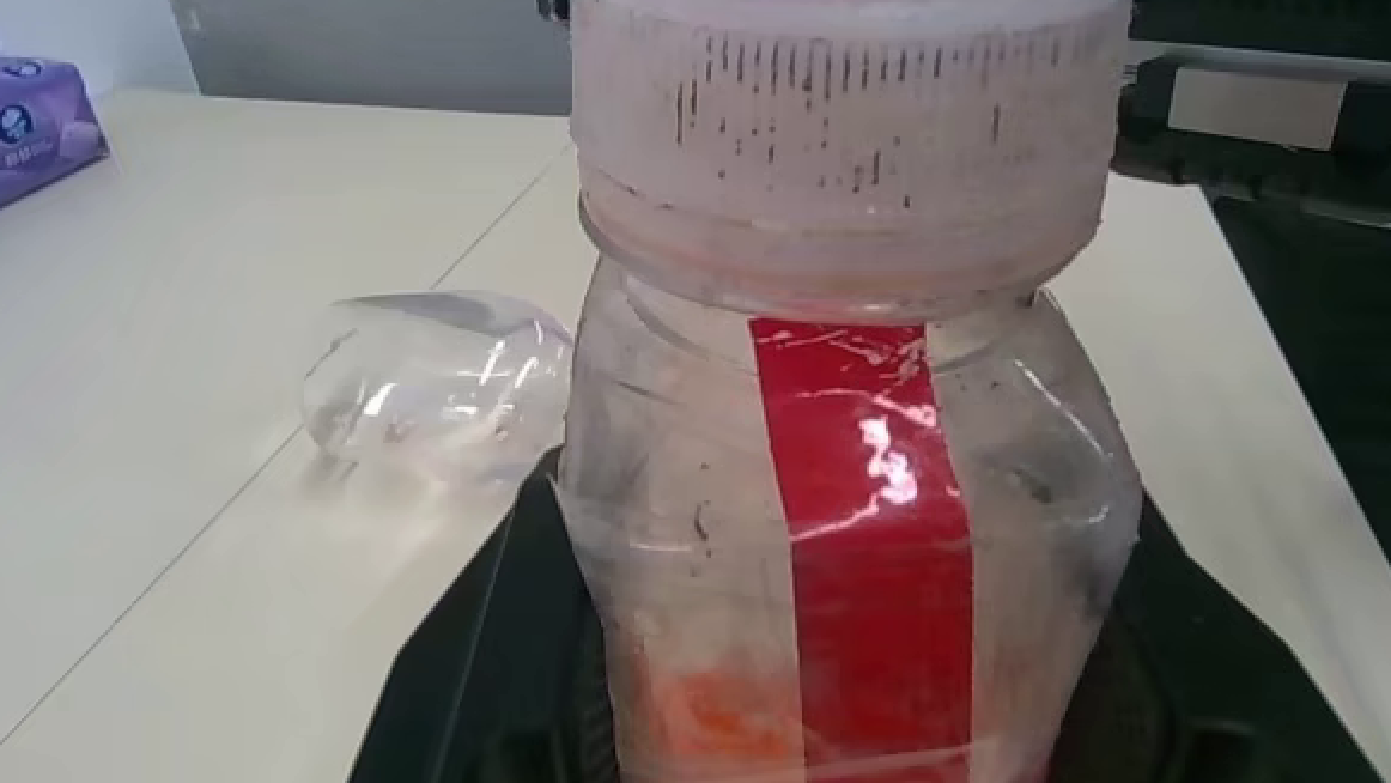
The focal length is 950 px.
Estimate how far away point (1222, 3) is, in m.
0.099
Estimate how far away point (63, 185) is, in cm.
55.4
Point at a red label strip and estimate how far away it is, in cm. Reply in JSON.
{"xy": [855, 436], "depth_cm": 5.8}
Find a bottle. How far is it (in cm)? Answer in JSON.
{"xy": [851, 487], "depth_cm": 5.8}
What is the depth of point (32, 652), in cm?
26.9
